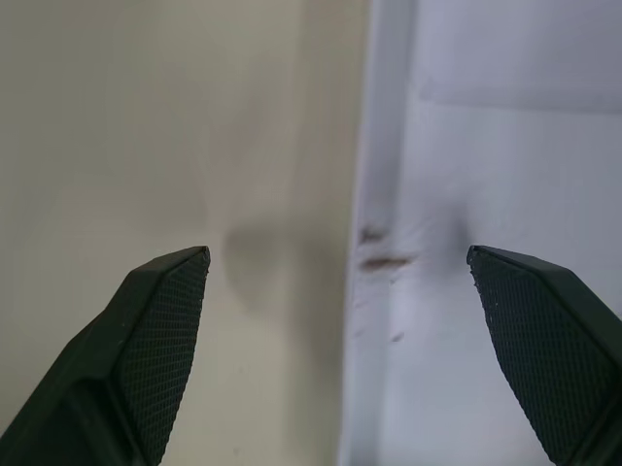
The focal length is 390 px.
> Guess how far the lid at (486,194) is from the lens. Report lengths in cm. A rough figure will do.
The camera is separated from the lid at (486,194) by 11 centimetres.
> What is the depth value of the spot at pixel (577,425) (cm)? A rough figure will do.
In camera coordinates, the spot at pixel (577,425) has a depth of 6 centimetres.
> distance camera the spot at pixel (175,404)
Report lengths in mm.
The spot at pixel (175,404) is at a depth of 73 millimetres.
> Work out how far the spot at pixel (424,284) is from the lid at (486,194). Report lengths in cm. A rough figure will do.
The 3D distance between the spot at pixel (424,284) and the lid at (486,194) comes to 3 centimetres.
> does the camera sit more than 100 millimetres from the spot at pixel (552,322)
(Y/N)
N
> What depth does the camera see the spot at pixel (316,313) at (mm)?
Looking through the camera, the spot at pixel (316,313) is about 111 millimetres away.
